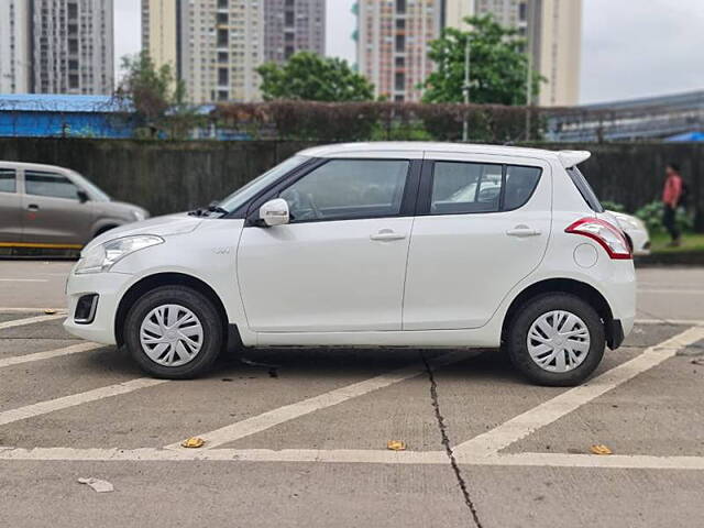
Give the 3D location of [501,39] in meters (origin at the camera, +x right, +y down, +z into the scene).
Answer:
(8.00, -12.07, 48.62)

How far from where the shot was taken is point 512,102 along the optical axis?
46.9 m

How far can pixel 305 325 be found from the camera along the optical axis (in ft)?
21.3

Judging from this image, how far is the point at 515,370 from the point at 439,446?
2.08 metres

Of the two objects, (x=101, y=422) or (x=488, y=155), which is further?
(x=488, y=155)

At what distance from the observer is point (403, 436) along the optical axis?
17.6 ft

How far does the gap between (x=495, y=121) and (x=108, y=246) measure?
17232 mm

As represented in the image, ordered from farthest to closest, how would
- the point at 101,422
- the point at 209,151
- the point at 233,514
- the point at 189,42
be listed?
the point at 189,42, the point at 209,151, the point at 101,422, the point at 233,514

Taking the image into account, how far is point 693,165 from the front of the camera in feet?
71.6

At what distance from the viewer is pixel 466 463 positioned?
4.91m

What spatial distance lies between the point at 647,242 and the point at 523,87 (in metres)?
32.4

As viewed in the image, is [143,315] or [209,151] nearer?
[143,315]

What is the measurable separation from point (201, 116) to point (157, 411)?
1675cm

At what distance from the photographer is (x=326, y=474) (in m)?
4.69

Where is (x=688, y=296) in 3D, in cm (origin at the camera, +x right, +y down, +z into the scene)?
(450, 43, 1213)

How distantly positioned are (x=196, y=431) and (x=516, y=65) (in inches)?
1756

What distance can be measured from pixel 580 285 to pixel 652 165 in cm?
1635

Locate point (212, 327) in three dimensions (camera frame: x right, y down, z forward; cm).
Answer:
(-99, 45, 646)

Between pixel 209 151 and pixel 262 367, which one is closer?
pixel 262 367

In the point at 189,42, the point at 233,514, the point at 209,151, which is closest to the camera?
the point at 233,514

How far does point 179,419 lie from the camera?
5645 millimetres

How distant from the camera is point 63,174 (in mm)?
15656

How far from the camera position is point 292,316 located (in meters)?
6.49
